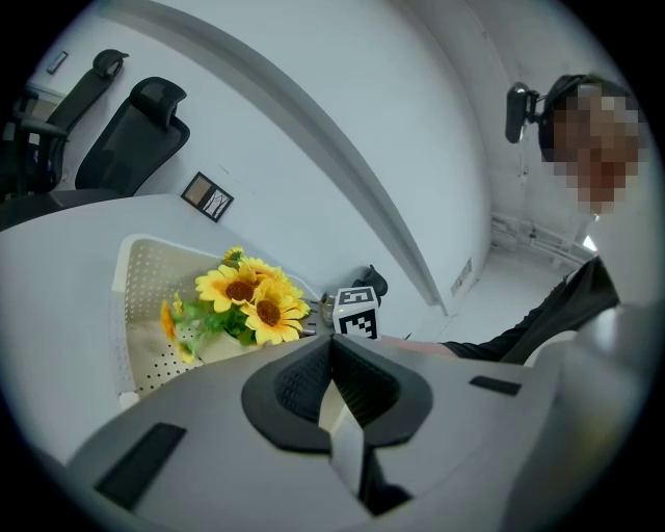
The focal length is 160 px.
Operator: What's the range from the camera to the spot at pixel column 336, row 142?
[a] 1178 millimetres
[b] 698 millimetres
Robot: b
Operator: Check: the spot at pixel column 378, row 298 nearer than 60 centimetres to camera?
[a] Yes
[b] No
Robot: b
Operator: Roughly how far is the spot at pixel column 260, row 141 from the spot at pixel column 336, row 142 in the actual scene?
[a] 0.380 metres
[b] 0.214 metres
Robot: a
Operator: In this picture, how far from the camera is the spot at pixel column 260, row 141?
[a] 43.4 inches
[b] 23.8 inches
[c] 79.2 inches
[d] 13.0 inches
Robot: b
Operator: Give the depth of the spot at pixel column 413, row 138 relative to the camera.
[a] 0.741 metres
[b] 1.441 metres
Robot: a
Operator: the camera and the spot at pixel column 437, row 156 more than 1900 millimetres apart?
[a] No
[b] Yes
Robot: a
